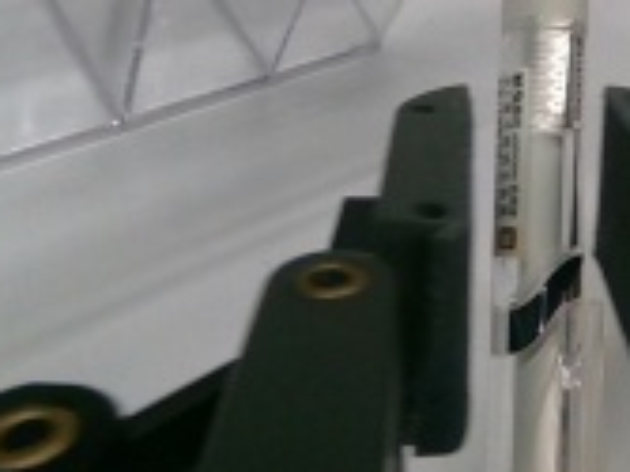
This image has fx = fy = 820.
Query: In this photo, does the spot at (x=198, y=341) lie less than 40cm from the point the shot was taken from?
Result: Yes.
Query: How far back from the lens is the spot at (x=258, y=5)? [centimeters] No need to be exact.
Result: 19
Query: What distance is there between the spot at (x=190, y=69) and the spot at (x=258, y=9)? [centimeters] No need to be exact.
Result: 2
